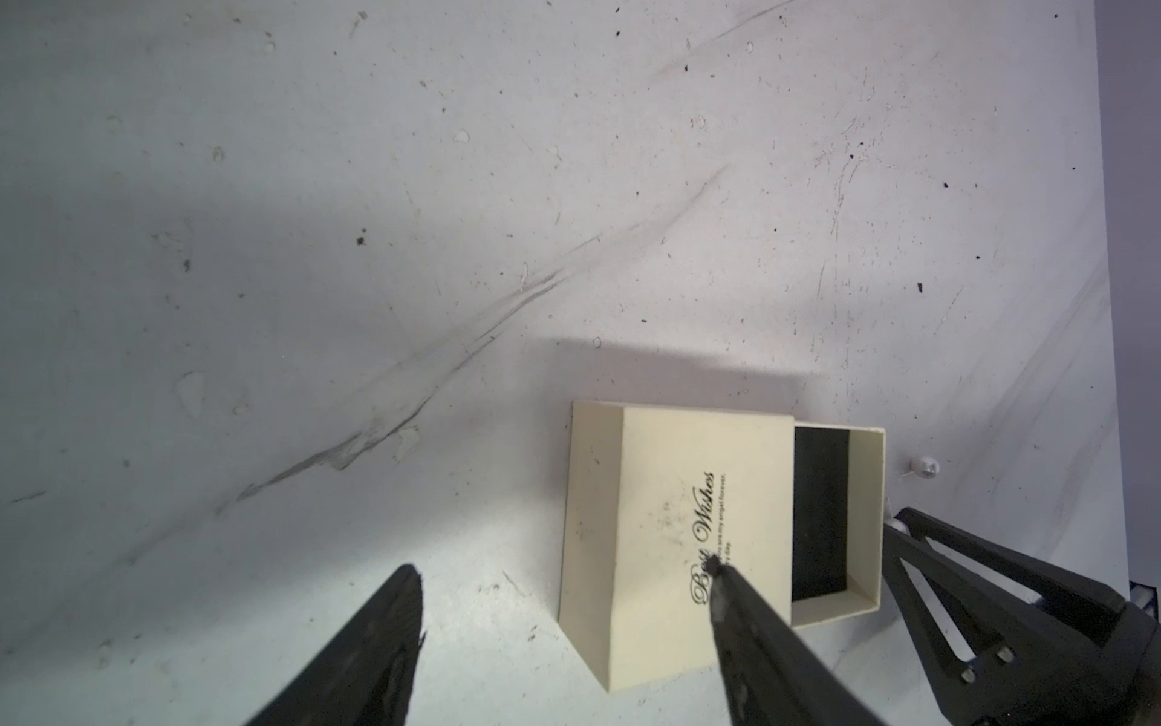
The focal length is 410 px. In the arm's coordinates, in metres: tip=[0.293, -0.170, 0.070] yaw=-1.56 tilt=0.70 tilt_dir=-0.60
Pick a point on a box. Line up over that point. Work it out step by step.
Box: at (759, 490)
Spot straight below the gripper: (506, 523)
Error right in the picture ≈ 0.085 m
Error up in the picture ≈ 0.009 m
Picture right, in the arm's axes = (cos(yaw), sin(yaw)) = (cos(-1.56), sin(-1.56)) = (0.011, -1.000)
Picture up, in the arm's axes = (-sin(yaw), cos(yaw)) = (1.000, 0.011)
Move = error right * picture right + error up * picture up = 0.085 * (0.011, -1.000) + 0.009 * (1.000, 0.011) = (0.010, -0.085) m
Goal = tip + move = (0.293, -0.170) + (0.010, -0.085) = (0.303, -0.255) m
Distance to move = sqrt(0.010^2 + (-0.085)^2) = 0.086 m
Lined up to begin with (within 0.02 m)? 0.086 >= 0.02, so no
